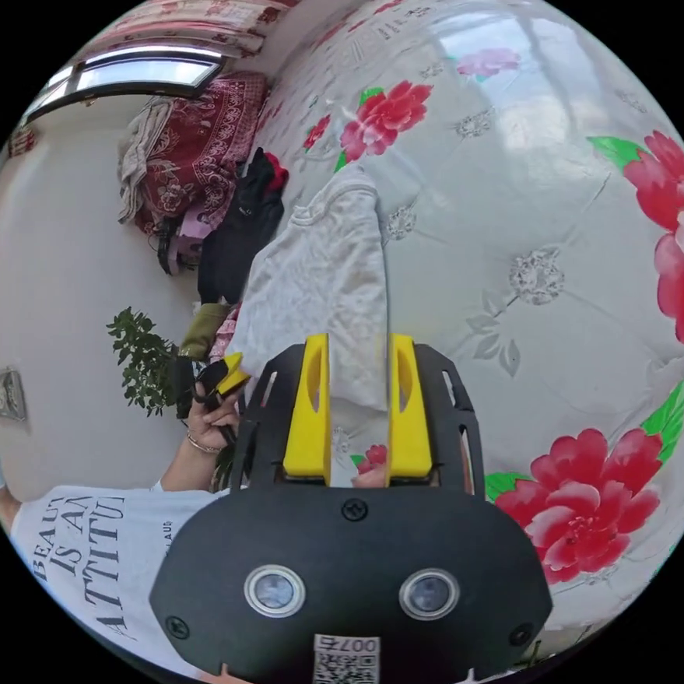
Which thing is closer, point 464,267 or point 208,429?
point 464,267

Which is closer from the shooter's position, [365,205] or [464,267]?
[464,267]

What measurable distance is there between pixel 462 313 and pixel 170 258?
3.921ft

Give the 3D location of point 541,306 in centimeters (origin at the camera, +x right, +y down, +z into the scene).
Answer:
(10.6, -1.9, 8.6)

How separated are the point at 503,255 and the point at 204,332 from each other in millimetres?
543

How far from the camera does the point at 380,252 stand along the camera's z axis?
6.63 inches

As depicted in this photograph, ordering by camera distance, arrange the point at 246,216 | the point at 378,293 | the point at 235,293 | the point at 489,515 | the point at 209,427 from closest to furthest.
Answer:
the point at 489,515
the point at 378,293
the point at 209,427
the point at 246,216
the point at 235,293

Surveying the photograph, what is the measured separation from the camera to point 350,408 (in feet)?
0.65

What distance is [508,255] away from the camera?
99 millimetres

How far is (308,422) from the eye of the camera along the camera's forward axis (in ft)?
0.24

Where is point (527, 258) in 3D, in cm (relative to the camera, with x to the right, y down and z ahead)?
(10.3, -4.6, 9.0)

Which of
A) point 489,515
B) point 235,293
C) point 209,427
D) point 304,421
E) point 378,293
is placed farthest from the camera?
point 235,293

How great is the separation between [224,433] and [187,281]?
1.09 metres

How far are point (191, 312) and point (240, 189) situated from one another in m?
0.94

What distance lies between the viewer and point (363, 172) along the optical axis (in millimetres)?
189

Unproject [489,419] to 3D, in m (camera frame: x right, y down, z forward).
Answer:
(0.087, 0.045, 0.107)

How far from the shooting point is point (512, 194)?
0.296ft

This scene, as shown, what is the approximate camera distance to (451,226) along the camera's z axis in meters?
0.12

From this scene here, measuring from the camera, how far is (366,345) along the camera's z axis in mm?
167

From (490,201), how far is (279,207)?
1.129 feet

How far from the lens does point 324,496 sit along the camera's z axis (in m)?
0.05

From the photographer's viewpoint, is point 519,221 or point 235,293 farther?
point 235,293

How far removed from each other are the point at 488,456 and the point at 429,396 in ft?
0.26
